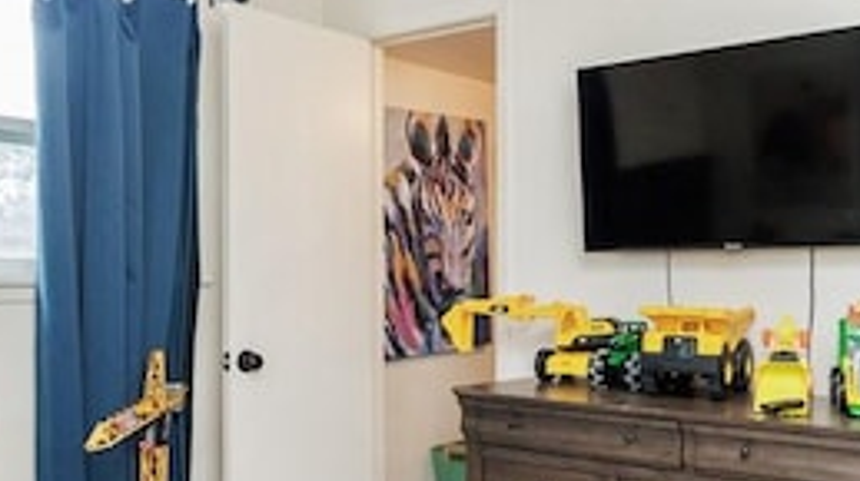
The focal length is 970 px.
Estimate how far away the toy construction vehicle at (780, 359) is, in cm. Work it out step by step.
Edges: (785, 316), (784, 415)
Actual span ≈ 22.1 cm
Span in pixels = sqrt((785 - 784)^2 + (415 - 316)^2) = 99 px
Depth = focal length * actual span / span in pixels = 970 * 22.1 / 99 = 216.5 cm
